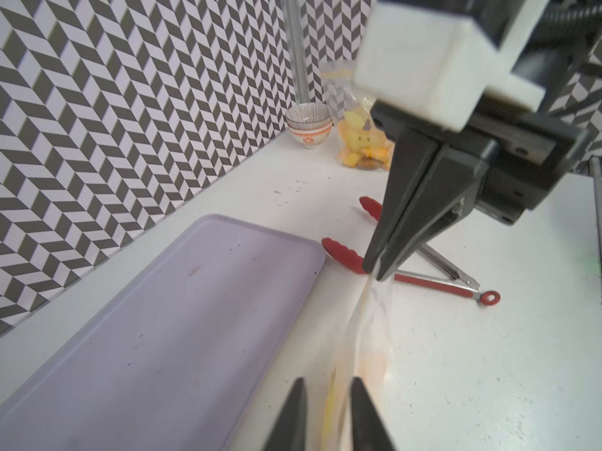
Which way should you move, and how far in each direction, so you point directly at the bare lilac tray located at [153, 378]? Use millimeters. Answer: Shift 184 millimeters left and 187 millimeters down.
